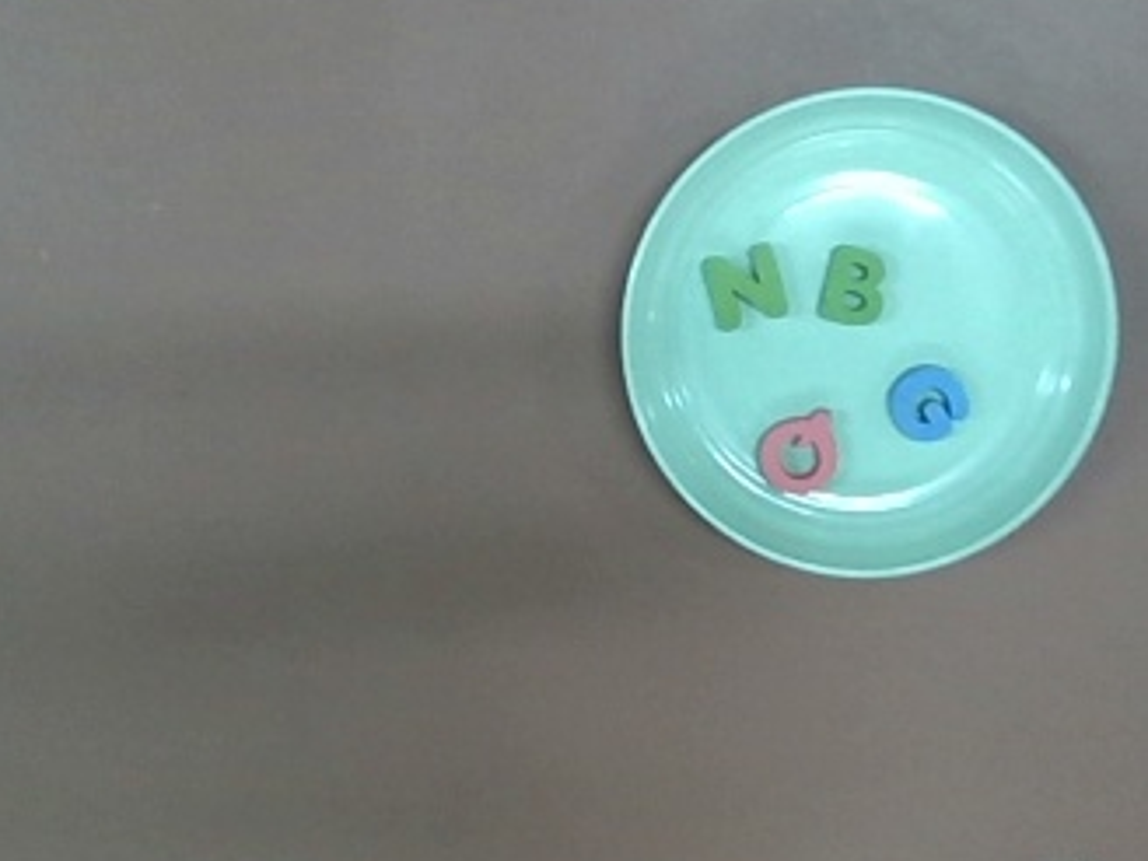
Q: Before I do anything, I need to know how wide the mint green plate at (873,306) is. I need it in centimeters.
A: 19.9
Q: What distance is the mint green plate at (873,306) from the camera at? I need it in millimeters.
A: 559
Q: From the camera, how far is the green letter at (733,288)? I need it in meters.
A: 0.560
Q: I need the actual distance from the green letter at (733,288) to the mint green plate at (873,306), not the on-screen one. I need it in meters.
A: 0.058
